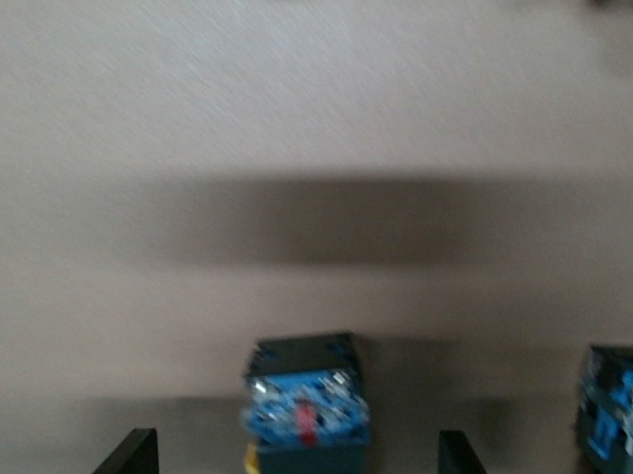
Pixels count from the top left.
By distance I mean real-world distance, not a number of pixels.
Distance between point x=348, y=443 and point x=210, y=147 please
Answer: About 10.1 cm.
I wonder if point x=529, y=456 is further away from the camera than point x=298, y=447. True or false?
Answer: True.
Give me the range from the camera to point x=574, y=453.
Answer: About 17.3 cm.
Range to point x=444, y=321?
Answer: About 16.3 cm.
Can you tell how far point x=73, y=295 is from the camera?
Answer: About 16.3 cm.
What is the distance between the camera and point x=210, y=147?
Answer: About 15.2 cm.
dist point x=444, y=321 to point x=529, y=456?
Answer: About 6.6 cm.
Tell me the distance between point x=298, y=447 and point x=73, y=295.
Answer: About 9.1 cm.
